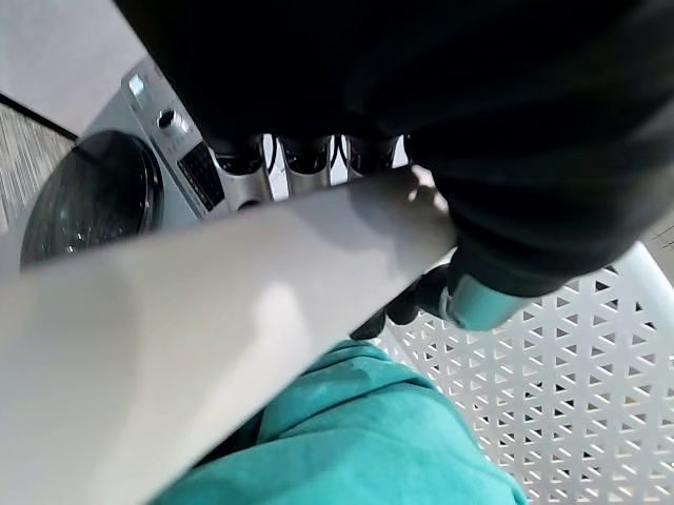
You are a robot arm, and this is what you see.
How far off is the spot at pixel (543, 248) from whoever took this picture? No need to be exact.

68 millimetres

From the spot at pixel (480, 324), how far is the spot at pixel (543, 248)? No need to be exact.

39 millimetres

The spot at pixel (464, 216) and the spot at pixel (480, 324): which of them is farther from the lens?

the spot at pixel (480, 324)

What distance is there between the spot at pixel (549, 418) and the spot at pixel (415, 352)? No need to be exact.

95 millimetres

depth of the spot at pixel (557, 237)
No need to be exact.

63 millimetres

Can you tell how far the spot at pixel (415, 352) is from the camera? No need to be exact.

263 millimetres

From where this photo was taken, how far away is the spot at pixel (549, 418)? No need to be exact.

214 millimetres

Tell me the distance from the camera to the spot at pixel (589, 307). No need to be exact.

179 millimetres

